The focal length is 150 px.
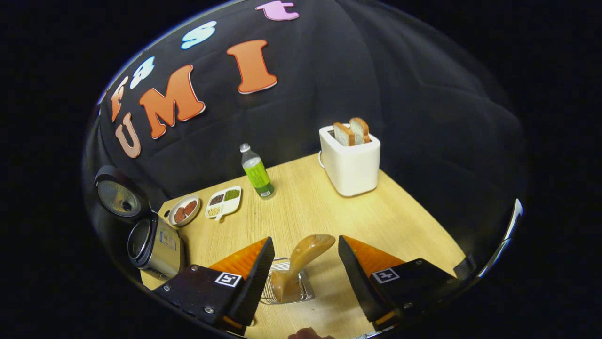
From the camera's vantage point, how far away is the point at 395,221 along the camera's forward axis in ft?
0.948

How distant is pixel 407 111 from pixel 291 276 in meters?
0.754

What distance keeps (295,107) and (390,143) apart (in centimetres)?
51.1

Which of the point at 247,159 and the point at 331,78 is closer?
the point at 247,159

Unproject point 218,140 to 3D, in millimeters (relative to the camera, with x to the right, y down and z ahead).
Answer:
(-371, -167, 590)

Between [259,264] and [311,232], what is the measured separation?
0.263m

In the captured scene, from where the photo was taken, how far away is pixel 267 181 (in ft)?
1.524

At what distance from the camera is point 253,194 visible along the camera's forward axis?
1.753 ft

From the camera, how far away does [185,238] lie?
0.382 meters

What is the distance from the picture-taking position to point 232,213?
1.515 ft

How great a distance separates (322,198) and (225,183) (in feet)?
1.580

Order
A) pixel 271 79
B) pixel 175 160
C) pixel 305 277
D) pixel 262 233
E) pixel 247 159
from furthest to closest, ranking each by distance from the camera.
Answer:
pixel 175 160 > pixel 271 79 > pixel 247 159 > pixel 262 233 > pixel 305 277

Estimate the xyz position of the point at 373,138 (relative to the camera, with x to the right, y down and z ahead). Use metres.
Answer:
(0.176, -0.095, 0.333)

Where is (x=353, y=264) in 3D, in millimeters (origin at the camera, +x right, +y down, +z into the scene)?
(38, 76, 88)

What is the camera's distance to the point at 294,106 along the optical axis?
1.906 ft

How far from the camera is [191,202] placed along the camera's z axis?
0.553 meters

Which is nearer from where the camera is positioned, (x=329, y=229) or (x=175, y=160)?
(x=329, y=229)

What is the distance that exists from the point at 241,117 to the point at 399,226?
68.6 centimetres

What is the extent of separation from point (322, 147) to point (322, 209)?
223 millimetres

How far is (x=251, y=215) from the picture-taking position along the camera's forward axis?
0.435 m

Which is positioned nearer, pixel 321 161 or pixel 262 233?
pixel 262 233

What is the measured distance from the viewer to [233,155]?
0.647m

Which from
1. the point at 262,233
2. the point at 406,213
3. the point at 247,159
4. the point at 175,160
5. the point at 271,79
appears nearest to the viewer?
the point at 406,213
